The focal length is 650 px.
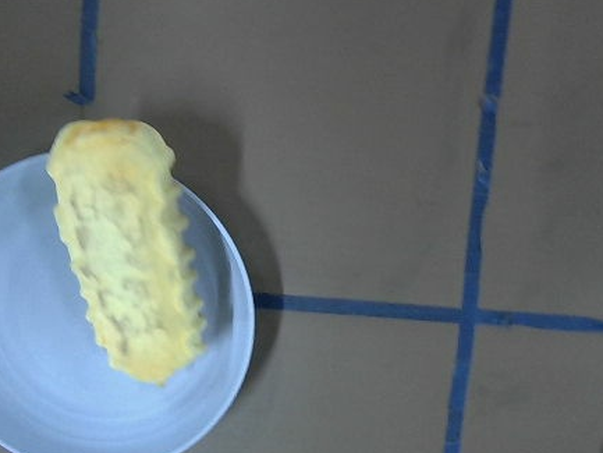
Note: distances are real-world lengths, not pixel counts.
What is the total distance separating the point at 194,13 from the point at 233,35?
26 millimetres

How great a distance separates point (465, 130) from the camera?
38.7 cm

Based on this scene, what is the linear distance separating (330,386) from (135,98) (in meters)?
0.216

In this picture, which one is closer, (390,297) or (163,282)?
(163,282)

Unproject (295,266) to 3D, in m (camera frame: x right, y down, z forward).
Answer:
(-0.003, 0.025, 0.405)

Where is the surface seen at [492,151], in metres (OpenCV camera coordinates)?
(0.115, -0.045, 0.387)

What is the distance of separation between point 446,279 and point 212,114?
0.574 feet

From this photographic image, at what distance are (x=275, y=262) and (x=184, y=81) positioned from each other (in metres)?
0.122

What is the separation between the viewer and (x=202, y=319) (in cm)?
37.7

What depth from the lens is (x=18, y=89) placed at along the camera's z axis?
410 millimetres

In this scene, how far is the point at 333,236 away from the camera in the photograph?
400 mm

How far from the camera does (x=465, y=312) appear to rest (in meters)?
0.397

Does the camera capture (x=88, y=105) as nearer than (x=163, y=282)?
No

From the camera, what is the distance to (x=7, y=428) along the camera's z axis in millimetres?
410

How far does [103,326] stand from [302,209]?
13.4 cm

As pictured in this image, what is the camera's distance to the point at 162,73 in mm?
400

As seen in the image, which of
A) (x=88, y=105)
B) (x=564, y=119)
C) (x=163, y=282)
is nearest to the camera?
(x=163, y=282)

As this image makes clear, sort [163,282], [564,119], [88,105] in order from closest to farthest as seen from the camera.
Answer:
[163,282] → [564,119] → [88,105]

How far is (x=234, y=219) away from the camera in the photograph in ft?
1.330

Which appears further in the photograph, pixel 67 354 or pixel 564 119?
pixel 67 354

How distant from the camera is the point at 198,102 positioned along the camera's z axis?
15.74 inches

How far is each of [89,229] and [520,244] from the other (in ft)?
0.816

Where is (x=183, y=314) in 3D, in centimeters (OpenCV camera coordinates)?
(-6.6, 4.9, 36.3)
